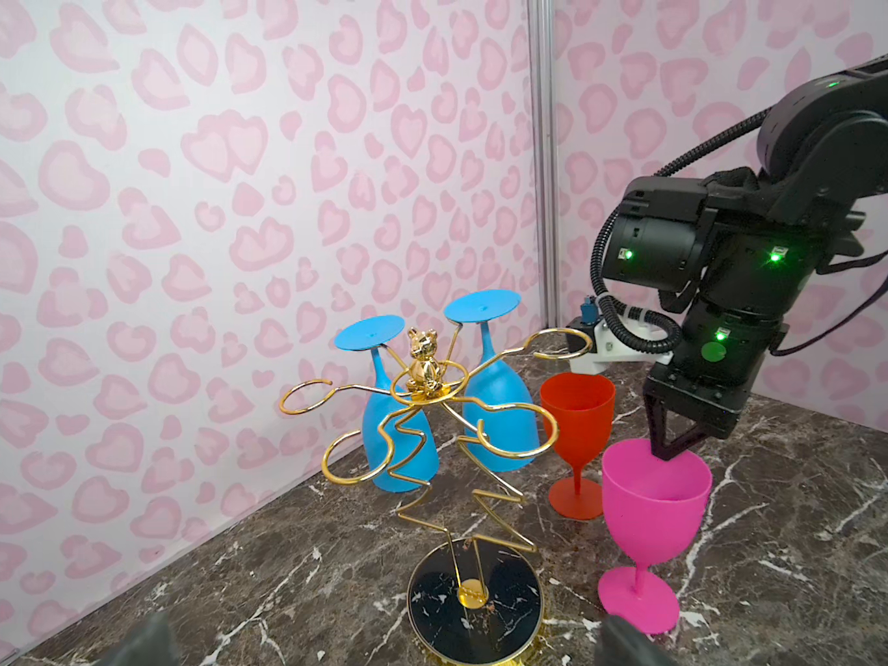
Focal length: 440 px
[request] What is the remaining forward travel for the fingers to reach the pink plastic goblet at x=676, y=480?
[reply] 11 inches
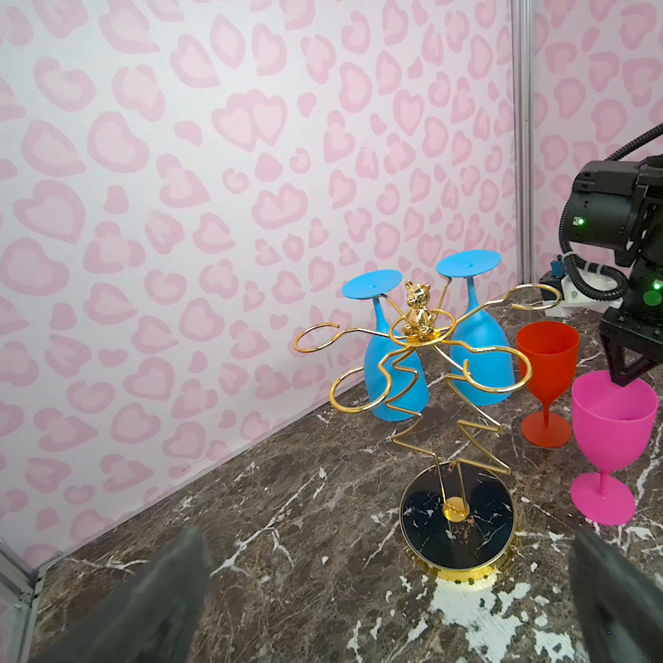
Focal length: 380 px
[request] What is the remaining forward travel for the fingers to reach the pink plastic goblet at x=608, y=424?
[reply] 10 inches
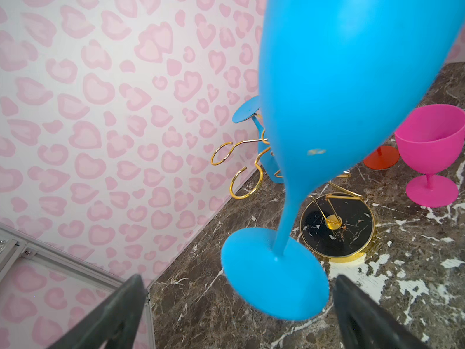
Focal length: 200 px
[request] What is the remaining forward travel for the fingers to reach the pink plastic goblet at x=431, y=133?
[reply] 10 inches
